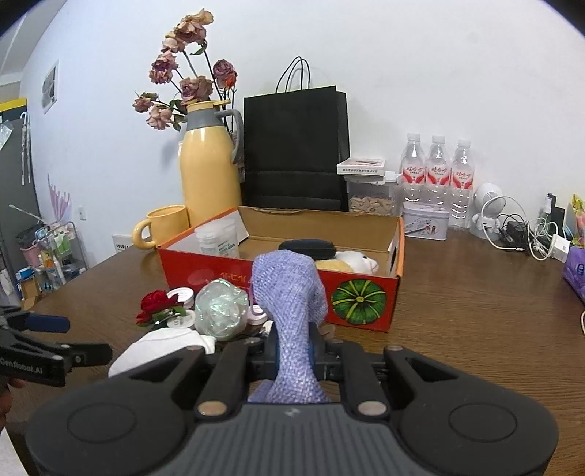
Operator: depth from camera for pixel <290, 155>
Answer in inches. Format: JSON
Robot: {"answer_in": 23.8}
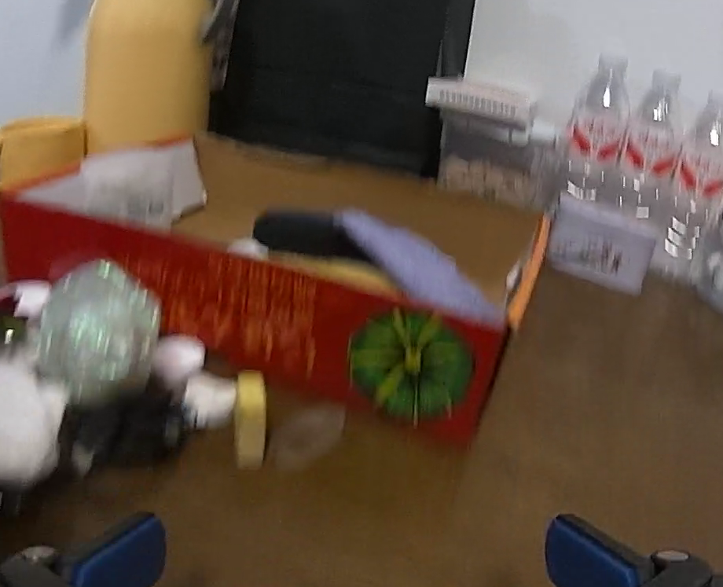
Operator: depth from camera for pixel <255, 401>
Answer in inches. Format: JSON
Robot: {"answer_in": 9.1}
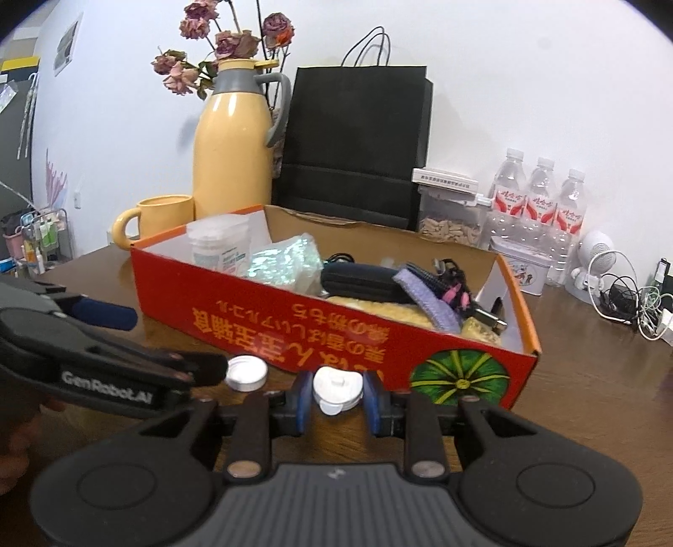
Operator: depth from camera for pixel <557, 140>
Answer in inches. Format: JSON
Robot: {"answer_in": 16.4}
